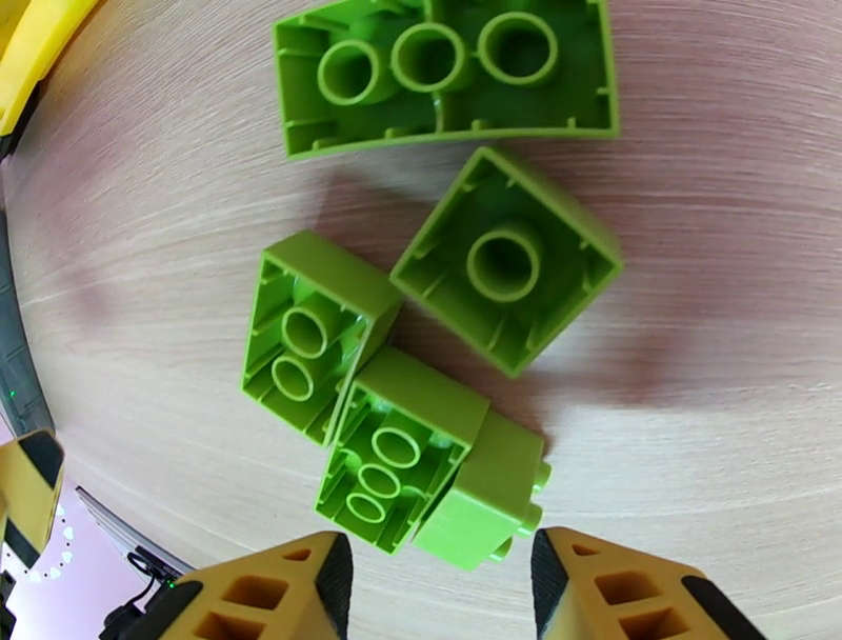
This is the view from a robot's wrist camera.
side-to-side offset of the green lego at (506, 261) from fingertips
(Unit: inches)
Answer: 0.5 in right
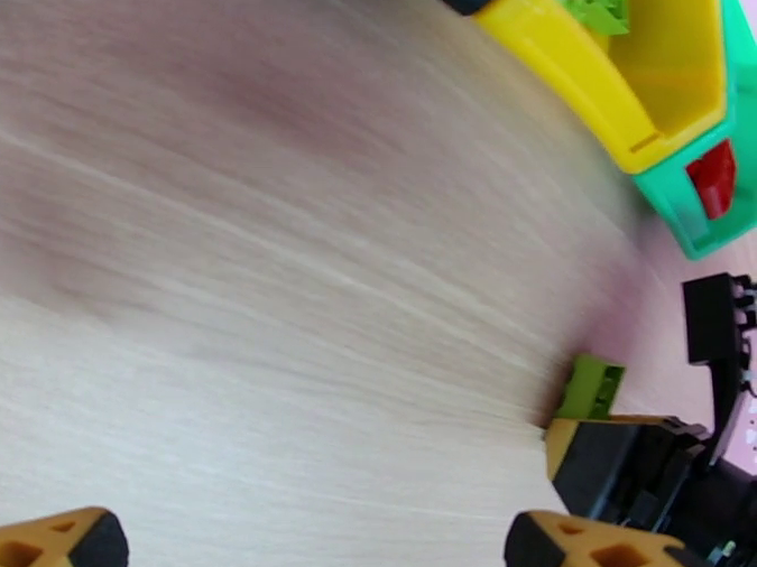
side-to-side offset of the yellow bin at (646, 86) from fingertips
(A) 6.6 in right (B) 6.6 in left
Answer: A
